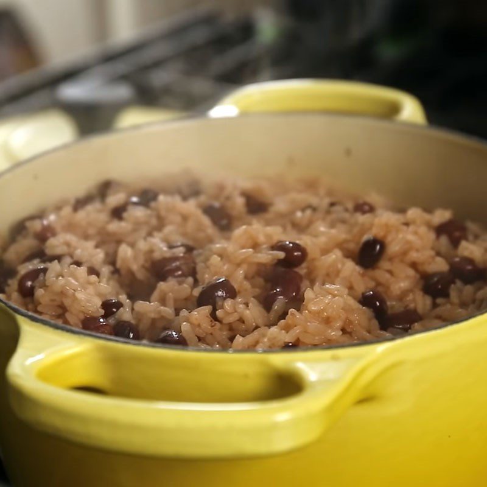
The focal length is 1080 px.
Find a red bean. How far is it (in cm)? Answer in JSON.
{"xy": [175, 266], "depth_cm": 34.2}
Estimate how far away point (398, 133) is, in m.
0.399
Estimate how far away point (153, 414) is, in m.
0.243
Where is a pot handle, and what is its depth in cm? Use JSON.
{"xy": [177, 417], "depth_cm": 24.2}
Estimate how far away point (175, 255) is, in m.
0.348
